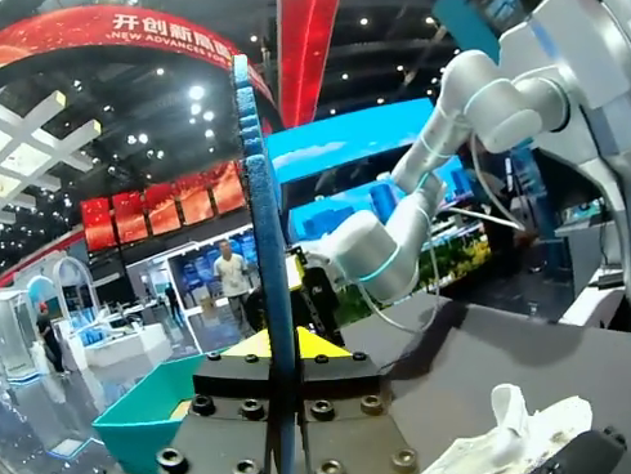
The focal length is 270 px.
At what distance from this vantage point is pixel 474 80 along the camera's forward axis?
1.120ft

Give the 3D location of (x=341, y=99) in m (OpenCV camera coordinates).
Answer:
(0.674, -3.314, 6.008)

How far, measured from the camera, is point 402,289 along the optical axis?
1.484 feet

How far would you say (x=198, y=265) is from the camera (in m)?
5.881

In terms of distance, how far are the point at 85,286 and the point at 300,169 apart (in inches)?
225.88

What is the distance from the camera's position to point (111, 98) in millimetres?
3577

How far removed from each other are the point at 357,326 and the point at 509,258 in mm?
2912

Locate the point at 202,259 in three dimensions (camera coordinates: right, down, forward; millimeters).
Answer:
(-2596, 533, 5921)

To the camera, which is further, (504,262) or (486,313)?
(504,262)

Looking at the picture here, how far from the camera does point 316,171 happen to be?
2.752 meters

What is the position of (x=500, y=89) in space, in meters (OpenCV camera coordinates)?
(0.309, -0.238, 0.323)

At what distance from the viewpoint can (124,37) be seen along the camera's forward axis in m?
2.320

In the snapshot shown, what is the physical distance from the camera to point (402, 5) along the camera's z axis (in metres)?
3.732

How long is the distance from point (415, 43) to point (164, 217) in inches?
291.70

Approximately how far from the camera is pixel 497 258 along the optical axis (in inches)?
114.39

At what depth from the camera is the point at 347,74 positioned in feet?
17.369

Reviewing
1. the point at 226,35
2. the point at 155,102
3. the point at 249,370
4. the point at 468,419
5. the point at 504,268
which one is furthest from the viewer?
the point at 155,102

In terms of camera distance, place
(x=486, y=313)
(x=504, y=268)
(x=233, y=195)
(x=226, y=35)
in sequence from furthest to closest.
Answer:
1. (x=233, y=195)
2. (x=226, y=35)
3. (x=504, y=268)
4. (x=486, y=313)

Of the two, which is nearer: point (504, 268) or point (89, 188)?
point (504, 268)

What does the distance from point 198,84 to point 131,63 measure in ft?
4.742

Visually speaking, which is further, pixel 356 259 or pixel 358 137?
pixel 358 137

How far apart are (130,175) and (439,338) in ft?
24.028

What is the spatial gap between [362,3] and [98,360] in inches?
330.63
